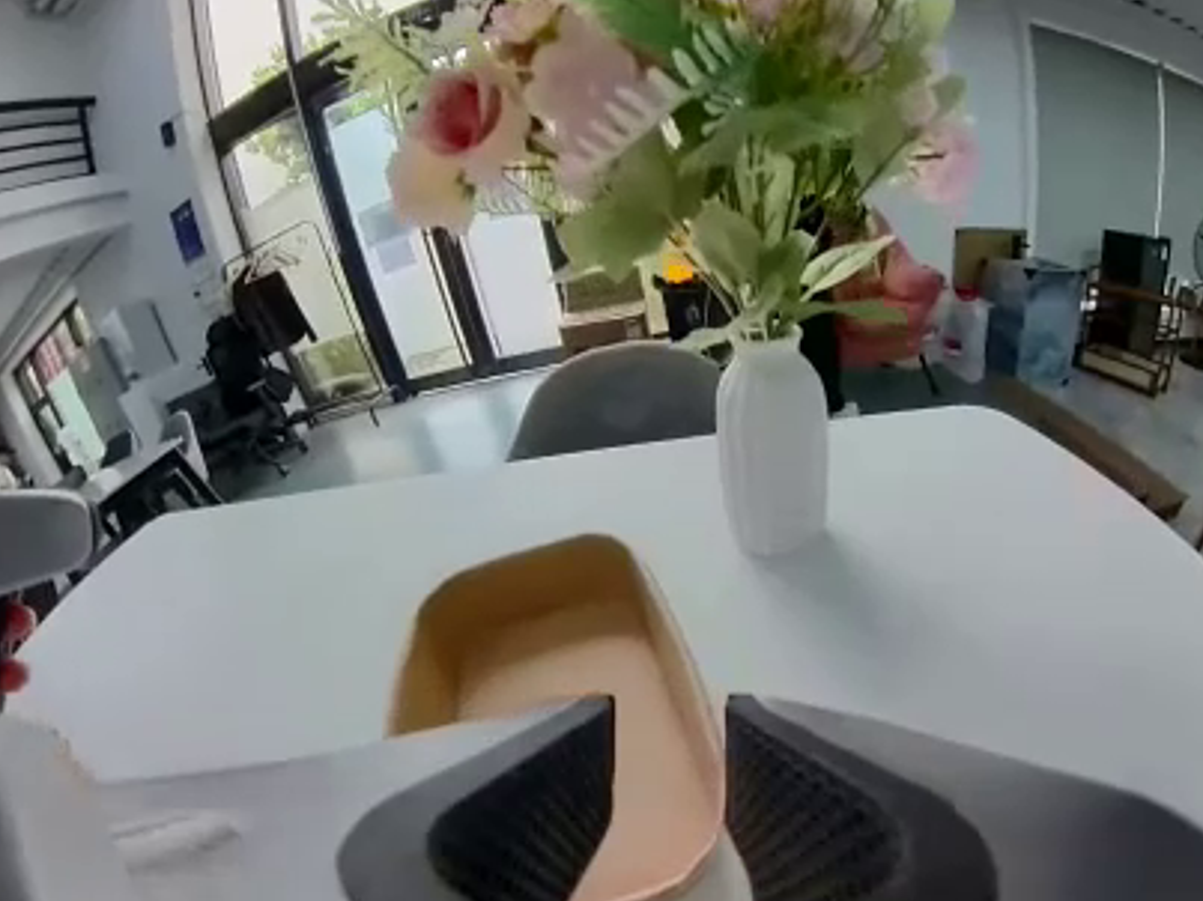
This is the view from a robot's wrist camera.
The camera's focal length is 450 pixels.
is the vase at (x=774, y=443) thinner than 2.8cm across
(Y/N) N
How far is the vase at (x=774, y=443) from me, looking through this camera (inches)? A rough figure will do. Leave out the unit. 9
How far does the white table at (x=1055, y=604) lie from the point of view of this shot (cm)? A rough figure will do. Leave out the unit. 19
